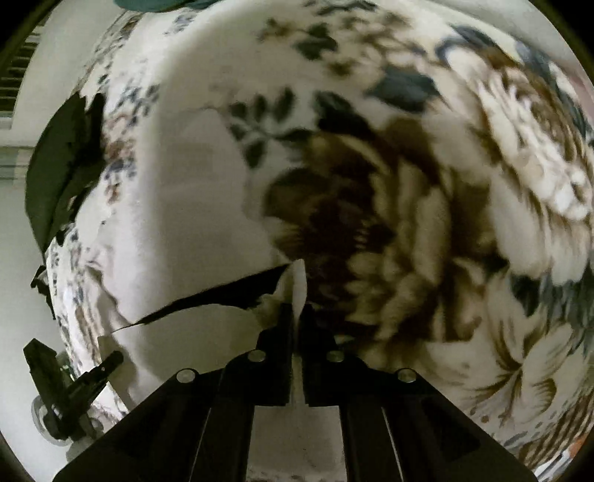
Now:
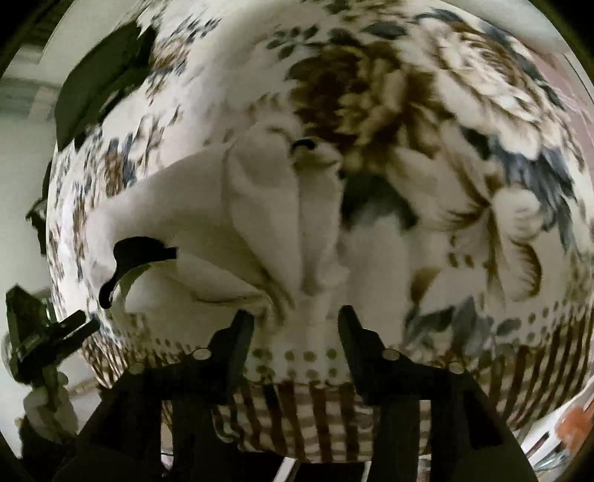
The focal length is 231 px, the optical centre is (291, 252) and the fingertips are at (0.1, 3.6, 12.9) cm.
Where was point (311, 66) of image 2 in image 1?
[298, 189]
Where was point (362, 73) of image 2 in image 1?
[381, 202]
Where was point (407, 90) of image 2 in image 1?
[450, 234]
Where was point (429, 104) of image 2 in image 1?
[477, 251]
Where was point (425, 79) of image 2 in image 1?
[475, 201]
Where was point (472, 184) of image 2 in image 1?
[507, 350]
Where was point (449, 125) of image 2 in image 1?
[499, 280]
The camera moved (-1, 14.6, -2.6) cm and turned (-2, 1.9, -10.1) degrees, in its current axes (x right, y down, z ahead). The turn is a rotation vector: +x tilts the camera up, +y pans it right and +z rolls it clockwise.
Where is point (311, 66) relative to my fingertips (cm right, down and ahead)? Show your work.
In image 1: (298, 189)
Lens distortion: too large to triangulate
Estimated depth ≈ 18.6 cm
Right of the camera ≈ 2.2 cm
Down from the camera ≈ -20.0 cm
Offset = (right, down, depth) - fingertips = (2.2, -20.0, 18.6) - (0.1, 3.6, 12.9) = (2.1, -23.6, 5.7) cm
Between the fingers? no
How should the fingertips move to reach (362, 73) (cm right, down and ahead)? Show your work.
In image 1: (381, 202)
Lens distortion: too large to triangulate
Estimated depth ≈ 16.7 cm
Right of the camera ≈ 7.0 cm
Down from the camera ≈ -17.6 cm
Offset = (right, down, depth) - fingertips = (7.0, -17.6, 16.7) - (0.1, 3.6, 12.9) = (6.9, -21.2, 3.8) cm
Between the fingers? no
